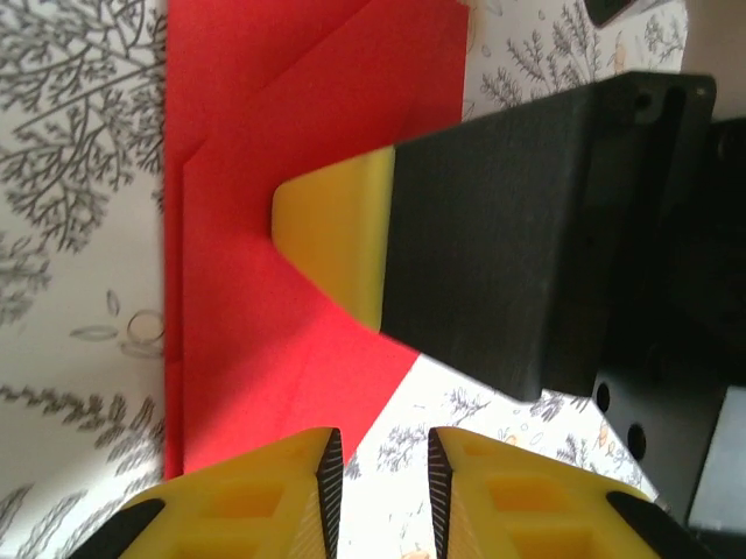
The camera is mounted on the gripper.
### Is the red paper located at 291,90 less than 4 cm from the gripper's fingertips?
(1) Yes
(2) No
(2)

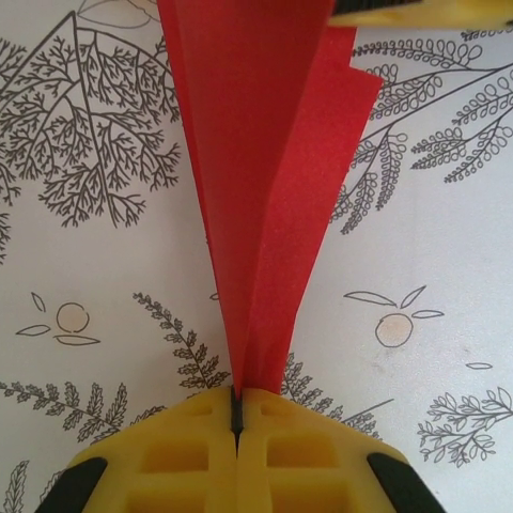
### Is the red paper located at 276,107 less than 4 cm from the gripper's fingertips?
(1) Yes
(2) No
(2)

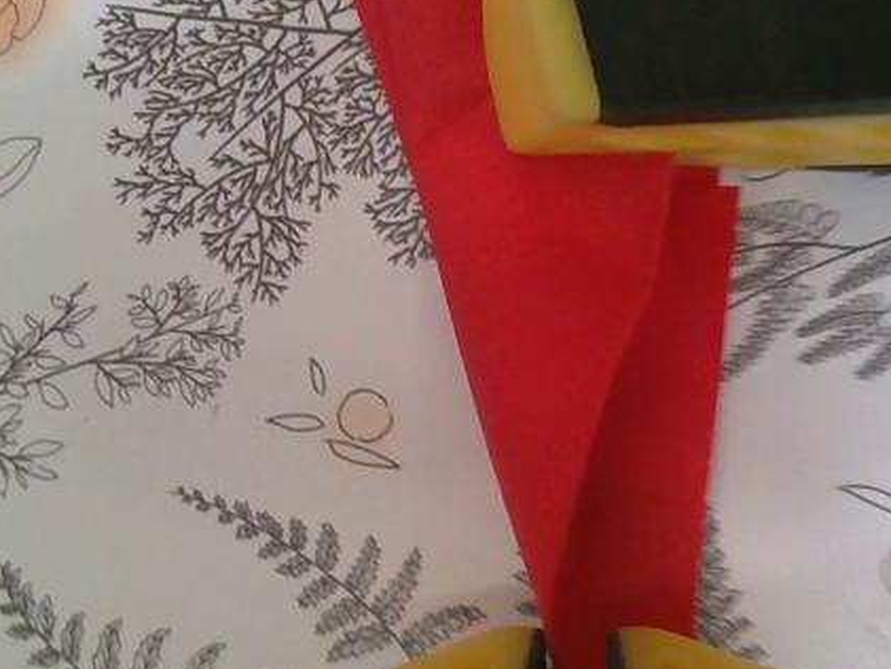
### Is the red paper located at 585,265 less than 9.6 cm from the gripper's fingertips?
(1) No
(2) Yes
(2)

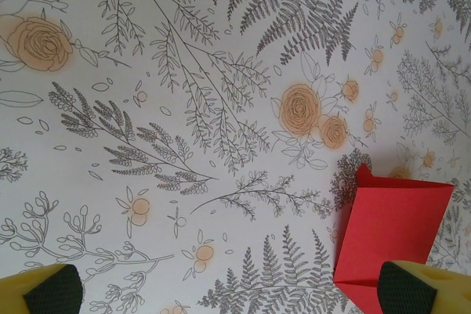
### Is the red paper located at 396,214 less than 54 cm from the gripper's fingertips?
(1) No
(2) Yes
(2)

